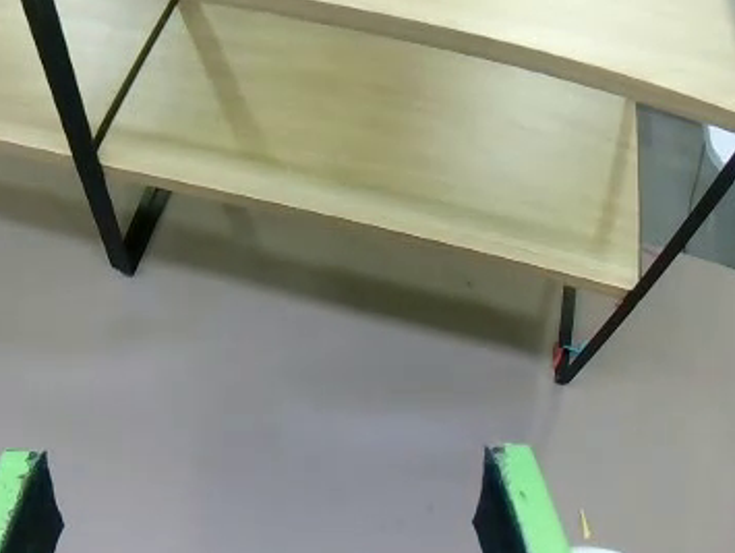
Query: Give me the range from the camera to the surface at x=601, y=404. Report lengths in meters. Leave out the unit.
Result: 0.635
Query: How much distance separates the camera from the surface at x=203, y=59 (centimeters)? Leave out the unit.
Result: 56.6
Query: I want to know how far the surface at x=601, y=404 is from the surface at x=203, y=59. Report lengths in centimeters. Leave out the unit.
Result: 44.4
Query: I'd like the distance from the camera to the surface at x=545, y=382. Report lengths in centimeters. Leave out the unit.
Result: 64.0
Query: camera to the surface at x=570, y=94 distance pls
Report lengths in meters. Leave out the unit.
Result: 0.587
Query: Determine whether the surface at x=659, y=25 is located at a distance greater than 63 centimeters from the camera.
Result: No.
